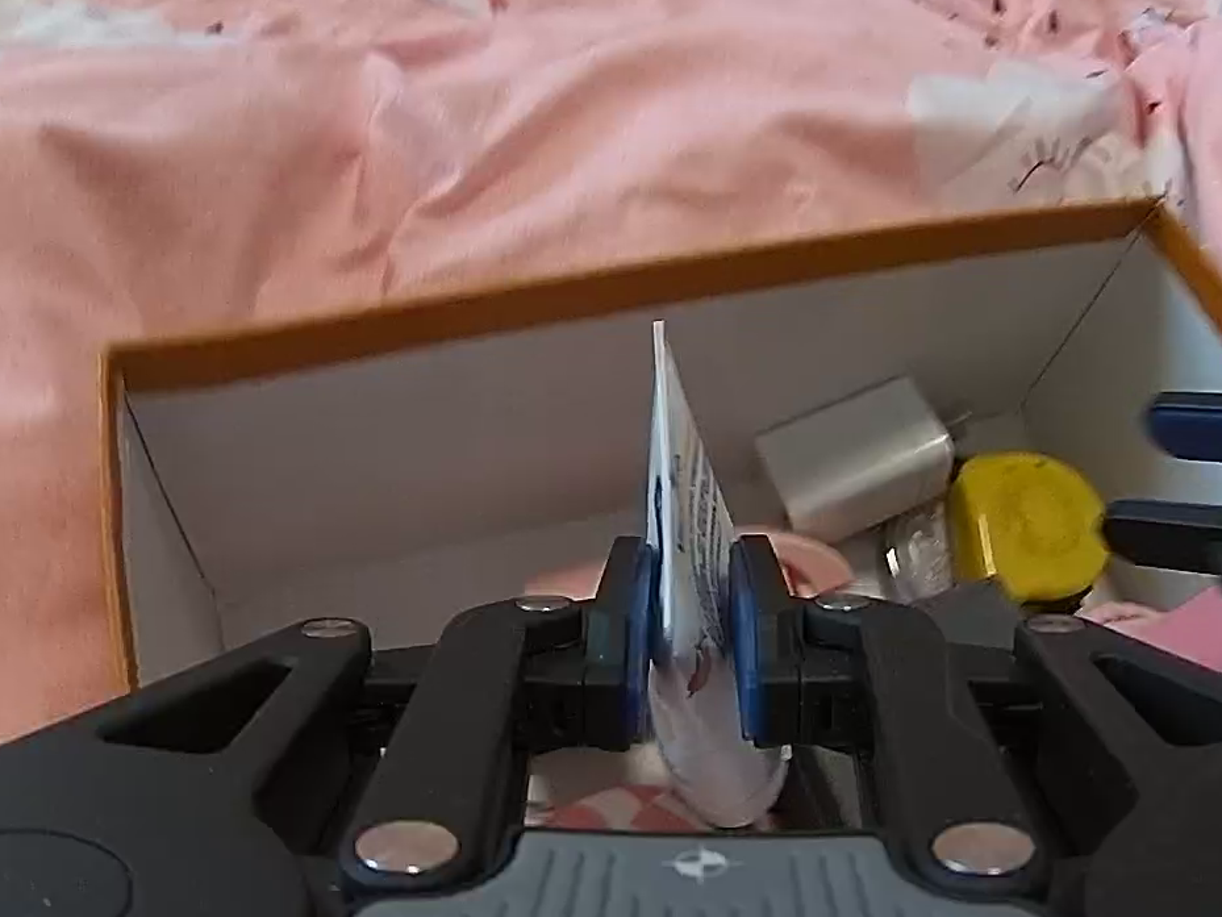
Would taping a card over the left half of the image leave the white charger block at (872, 455) mostly uncovered?
1) no
2) yes
2
Which way should the camera pan to bring the white charger block at (872, 455) to the middle of the frame: left or right?
1) right
2) left
1
